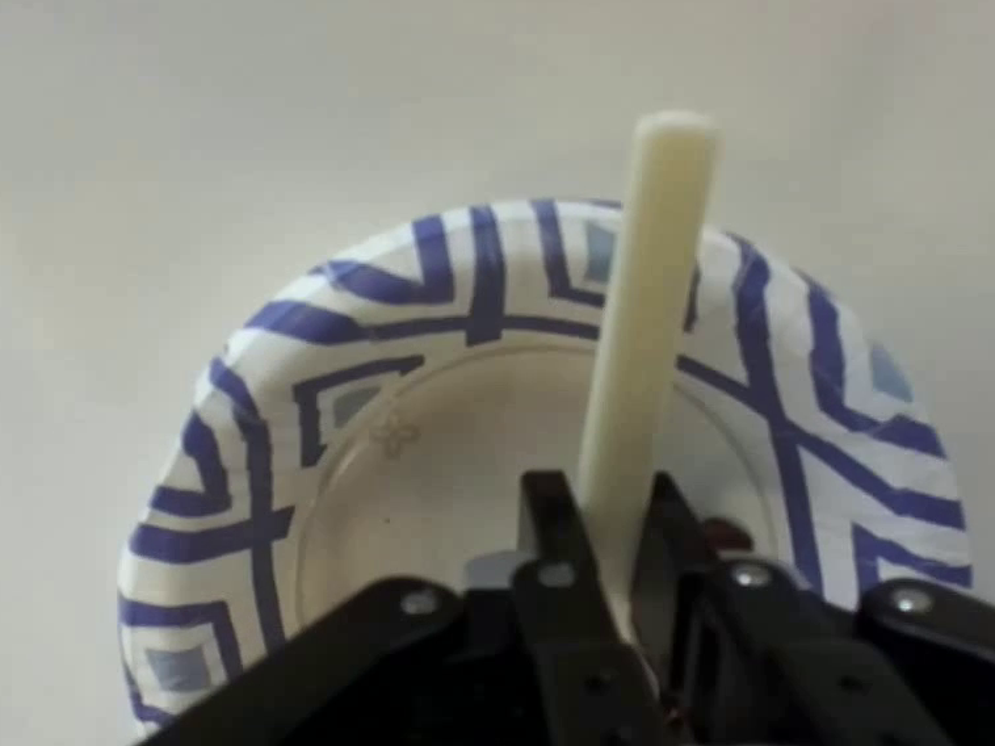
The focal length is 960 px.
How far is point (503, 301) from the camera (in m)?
0.168
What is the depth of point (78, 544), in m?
0.205
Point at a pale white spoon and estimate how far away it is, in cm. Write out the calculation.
Location: (649, 285)
Edge pixels: (595, 363), (672, 377)
Span in the image = sqrt((672 - 595)^2 + (377 - 363)^2) = 78 px
Actual span: about 1.2 cm
Distance from the camera = focal length * actual span / span in the image = 960 * 1.2 / 78 = 14.8 cm
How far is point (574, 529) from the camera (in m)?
0.145
